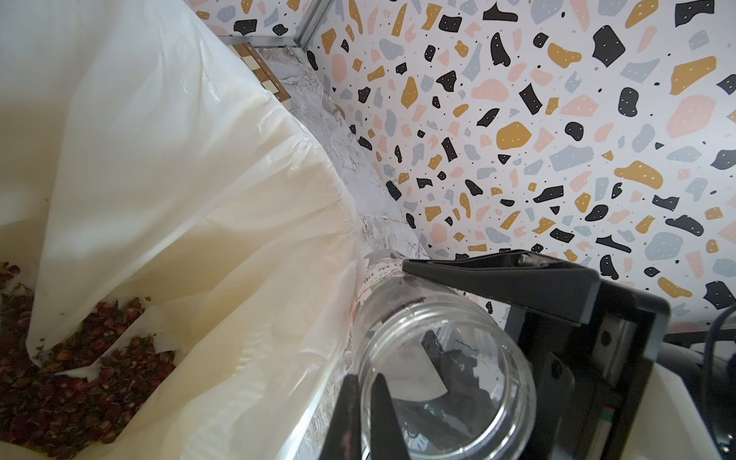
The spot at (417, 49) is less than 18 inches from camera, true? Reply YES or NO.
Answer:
NO
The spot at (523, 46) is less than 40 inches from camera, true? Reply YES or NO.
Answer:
YES
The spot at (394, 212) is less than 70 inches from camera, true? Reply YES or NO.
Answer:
YES
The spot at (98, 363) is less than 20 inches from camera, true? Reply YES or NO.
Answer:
YES
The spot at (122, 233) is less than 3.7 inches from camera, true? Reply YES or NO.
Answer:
NO
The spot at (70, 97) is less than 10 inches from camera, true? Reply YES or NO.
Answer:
YES
